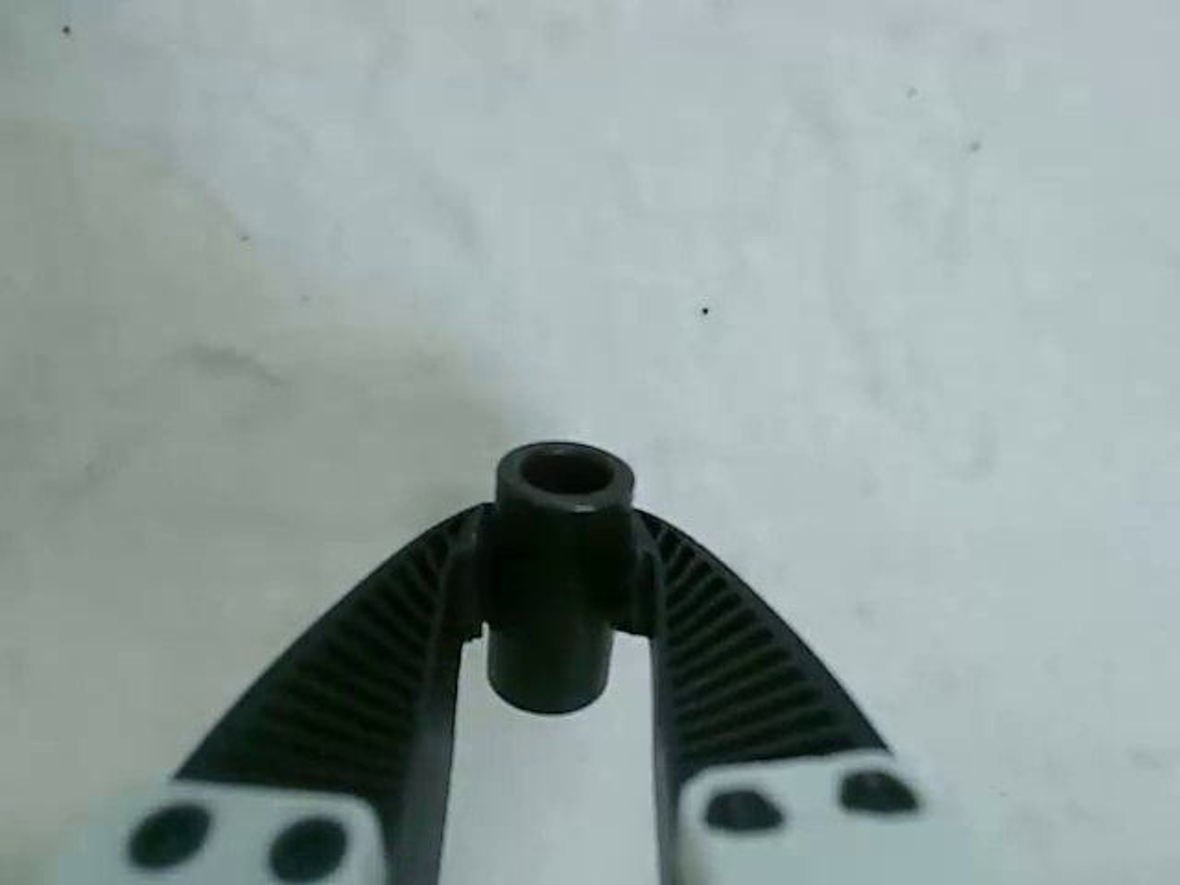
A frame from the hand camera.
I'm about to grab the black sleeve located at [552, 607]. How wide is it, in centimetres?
About 2.3cm

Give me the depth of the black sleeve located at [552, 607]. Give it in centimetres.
About 12.0cm

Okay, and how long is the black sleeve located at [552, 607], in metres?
About 0.042m

